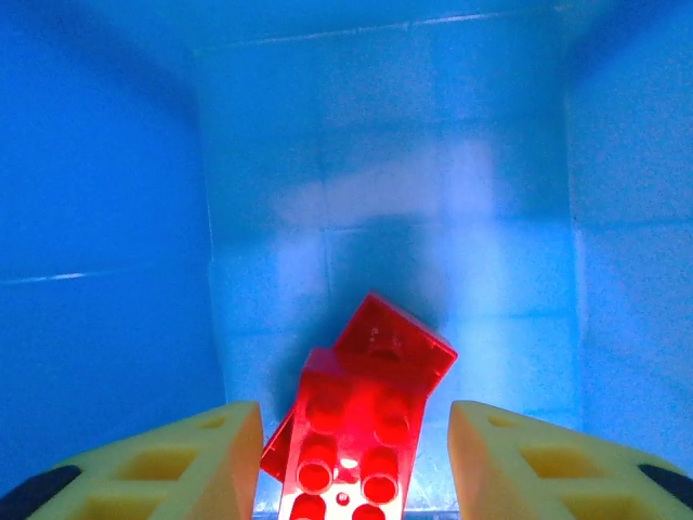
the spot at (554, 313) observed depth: 14.2 centimetres
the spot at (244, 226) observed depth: 14.8 centimetres
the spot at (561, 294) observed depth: 14.1 centimetres
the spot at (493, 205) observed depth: 14.2 centimetres
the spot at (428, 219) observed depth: 14.4 centimetres
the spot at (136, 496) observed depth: 5.7 centimetres
